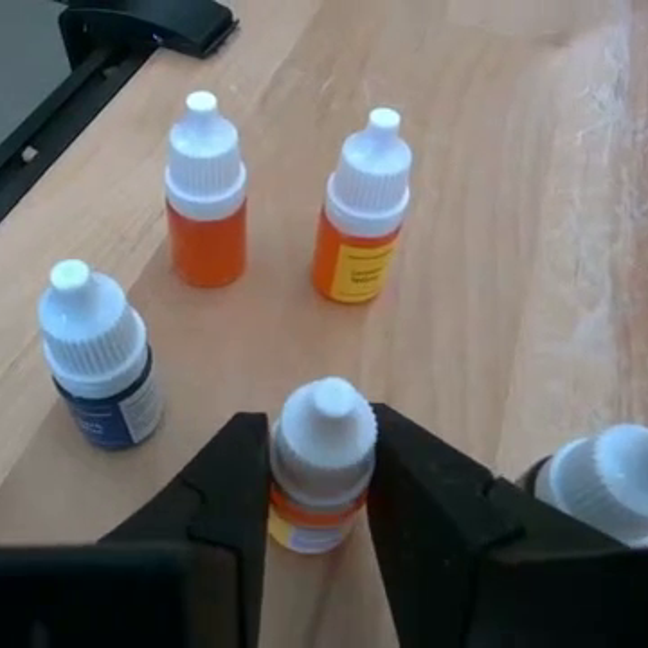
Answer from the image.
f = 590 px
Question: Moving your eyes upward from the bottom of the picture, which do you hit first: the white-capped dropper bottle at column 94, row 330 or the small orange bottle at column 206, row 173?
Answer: the white-capped dropper bottle

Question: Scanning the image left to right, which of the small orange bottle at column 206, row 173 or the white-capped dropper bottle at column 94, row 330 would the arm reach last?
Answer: the small orange bottle

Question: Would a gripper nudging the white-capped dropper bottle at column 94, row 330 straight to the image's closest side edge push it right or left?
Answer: left

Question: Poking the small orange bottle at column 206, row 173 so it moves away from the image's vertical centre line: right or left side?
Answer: right

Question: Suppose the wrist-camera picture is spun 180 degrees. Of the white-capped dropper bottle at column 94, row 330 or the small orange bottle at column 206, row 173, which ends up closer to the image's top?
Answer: the white-capped dropper bottle

